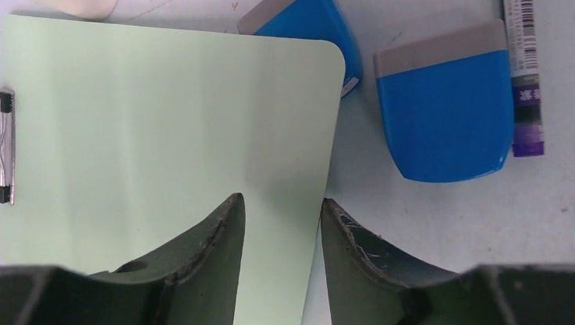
How far is the spot at pixel x=325, y=21 from where the picture was taken?
A. 6.6 cm B. 58.1 cm C. 13.6 cm D. 28.1 cm
C.
How far is the spot at pixel x=175, y=114 from where the picture was taken?
A. 18.7 cm B. 11.5 cm C. 30.2 cm D. 48.9 cm
A.
How far is the spot at pixel x=127, y=41 from where the picture was taken?
A. 39.4 cm B. 20.4 cm
B.
How far is the spot at pixel x=546, y=193 from where the picture was taken?
A. 12.3 cm B. 26.9 cm C. 58.8 cm
A.
How far is the spot at pixel x=98, y=129 from where the picture was taken?
A. 22.4 cm B. 74.2 cm C. 40.8 cm
A.
How far is the spot at pixel x=505, y=102 from where the picture was taken?
A. 6.8 cm B. 11.1 cm
B.
Estimate the true distance between the spot at pixel x=325, y=21 and the spot at pixel x=127, y=41.
A. 13.3 cm B. 23.5 cm C. 41.5 cm
A.
